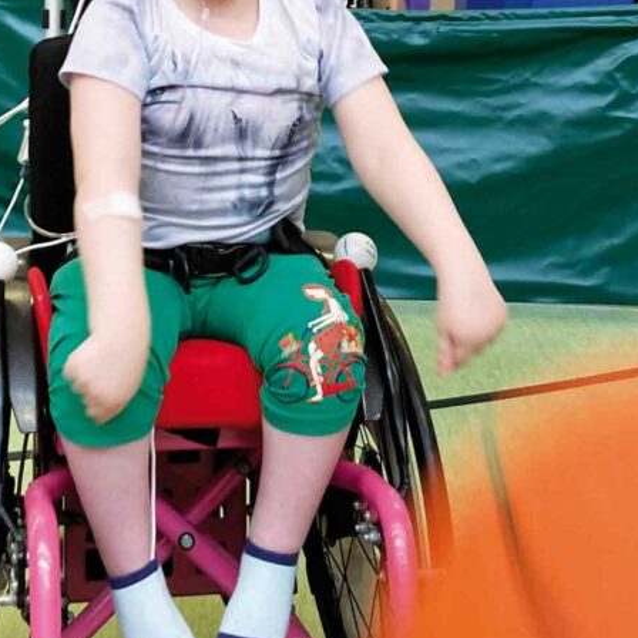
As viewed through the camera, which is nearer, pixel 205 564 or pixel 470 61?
pixel 205 564

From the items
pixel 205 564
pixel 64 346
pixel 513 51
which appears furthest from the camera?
pixel 513 51

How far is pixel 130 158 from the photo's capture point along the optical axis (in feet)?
5.89

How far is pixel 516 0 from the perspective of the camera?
7911 mm

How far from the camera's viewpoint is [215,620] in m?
2.59

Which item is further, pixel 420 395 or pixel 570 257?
pixel 570 257

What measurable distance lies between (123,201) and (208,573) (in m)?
0.55

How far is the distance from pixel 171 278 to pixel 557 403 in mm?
1020

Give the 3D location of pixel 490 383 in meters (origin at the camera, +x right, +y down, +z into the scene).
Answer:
(0.40, 0.15, 3.99)

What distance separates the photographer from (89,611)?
1981 millimetres

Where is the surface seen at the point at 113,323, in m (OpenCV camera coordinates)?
(-0.19, 0.00, 1.61)

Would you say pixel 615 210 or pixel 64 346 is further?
pixel 615 210

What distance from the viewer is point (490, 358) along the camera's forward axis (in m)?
4.31

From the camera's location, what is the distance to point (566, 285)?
5062mm

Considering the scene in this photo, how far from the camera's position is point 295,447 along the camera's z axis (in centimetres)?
180

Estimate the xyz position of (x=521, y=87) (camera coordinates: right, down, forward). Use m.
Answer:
(0.58, -0.66, 4.99)

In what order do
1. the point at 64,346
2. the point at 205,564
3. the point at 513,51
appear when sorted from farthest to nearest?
1. the point at 513,51
2. the point at 205,564
3. the point at 64,346

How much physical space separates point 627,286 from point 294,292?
3362 millimetres

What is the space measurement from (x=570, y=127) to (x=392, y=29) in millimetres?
584

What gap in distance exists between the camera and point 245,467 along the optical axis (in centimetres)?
207

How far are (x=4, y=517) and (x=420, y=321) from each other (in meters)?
3.01

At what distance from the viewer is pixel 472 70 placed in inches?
198

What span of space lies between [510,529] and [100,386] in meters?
0.79
